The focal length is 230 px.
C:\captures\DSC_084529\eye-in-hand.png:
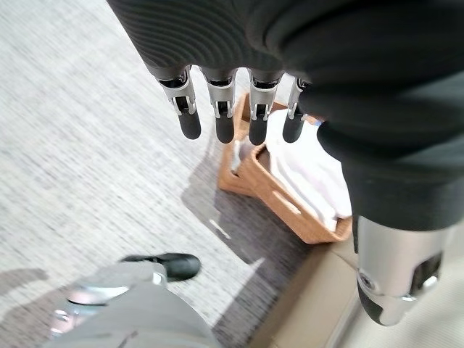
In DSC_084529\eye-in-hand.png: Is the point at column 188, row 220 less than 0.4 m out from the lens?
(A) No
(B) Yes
(A)
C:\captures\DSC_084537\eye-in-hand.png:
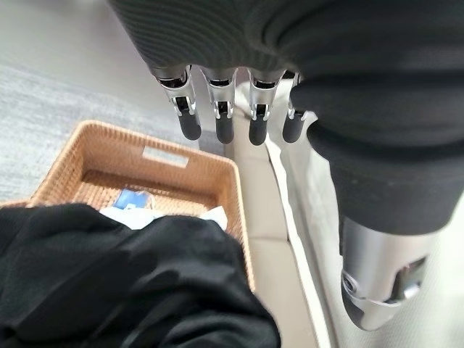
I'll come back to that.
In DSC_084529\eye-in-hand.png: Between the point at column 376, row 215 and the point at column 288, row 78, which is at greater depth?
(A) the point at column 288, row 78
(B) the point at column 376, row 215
(A)
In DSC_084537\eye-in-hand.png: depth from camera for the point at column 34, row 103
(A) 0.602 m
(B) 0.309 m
(A)
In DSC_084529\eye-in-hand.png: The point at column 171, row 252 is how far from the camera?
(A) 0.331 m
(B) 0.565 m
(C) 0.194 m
(B)
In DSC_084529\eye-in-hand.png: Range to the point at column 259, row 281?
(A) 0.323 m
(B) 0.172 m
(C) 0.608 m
(C)
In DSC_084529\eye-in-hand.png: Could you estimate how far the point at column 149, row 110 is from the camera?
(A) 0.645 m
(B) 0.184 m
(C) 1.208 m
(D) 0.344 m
(A)
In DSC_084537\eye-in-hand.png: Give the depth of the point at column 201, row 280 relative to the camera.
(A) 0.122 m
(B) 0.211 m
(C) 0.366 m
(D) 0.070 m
(B)
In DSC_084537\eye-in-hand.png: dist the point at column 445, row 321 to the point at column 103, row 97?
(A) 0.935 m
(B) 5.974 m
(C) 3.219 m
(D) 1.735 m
(A)
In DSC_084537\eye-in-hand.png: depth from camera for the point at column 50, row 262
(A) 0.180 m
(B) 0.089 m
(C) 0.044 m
(A)
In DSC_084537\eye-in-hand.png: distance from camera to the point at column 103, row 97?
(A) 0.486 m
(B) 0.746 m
(B)
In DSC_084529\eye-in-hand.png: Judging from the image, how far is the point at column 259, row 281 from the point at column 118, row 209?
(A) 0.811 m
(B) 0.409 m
(B)
